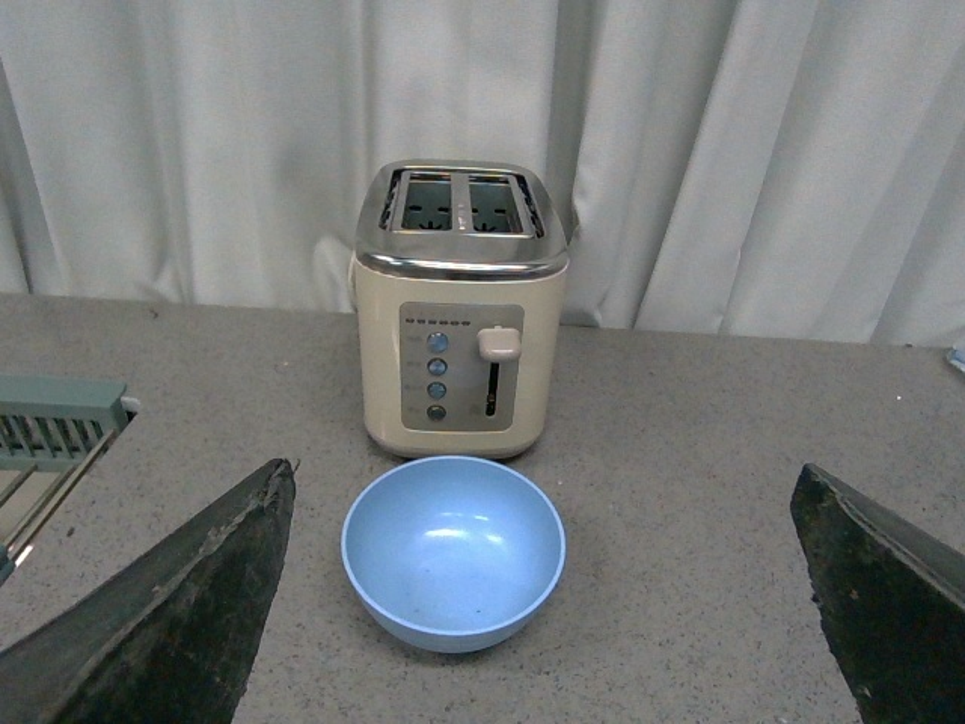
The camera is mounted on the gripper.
Relative to the gripper, how far over to the left or right is the blue bowl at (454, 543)?
Answer: 29mm left
Relative to the gripper, how far over to the left or right is the toaster?
Answer: 13mm left
gripper pushed 100mm where it points... still short of the blue bowl? Yes or no?
Answer: yes
if the hand moves 600mm straight ahead, does it still fall short of the toaster
Yes or no?
Answer: no
